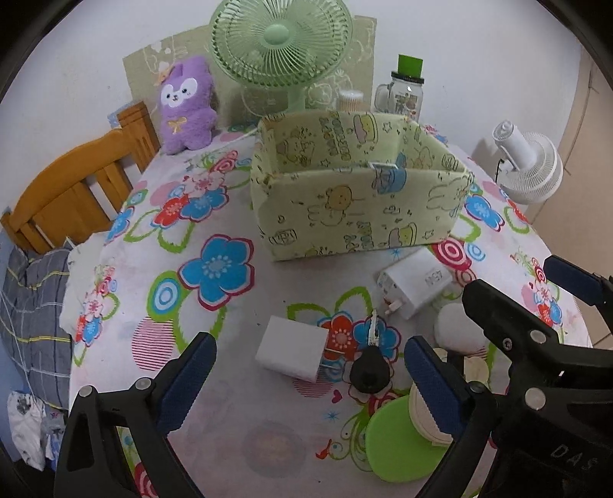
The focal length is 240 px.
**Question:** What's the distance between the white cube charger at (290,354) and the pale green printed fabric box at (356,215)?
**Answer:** They're about 12 cm apart.

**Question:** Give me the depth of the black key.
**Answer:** The depth is 17 cm.

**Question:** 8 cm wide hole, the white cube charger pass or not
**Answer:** Yes

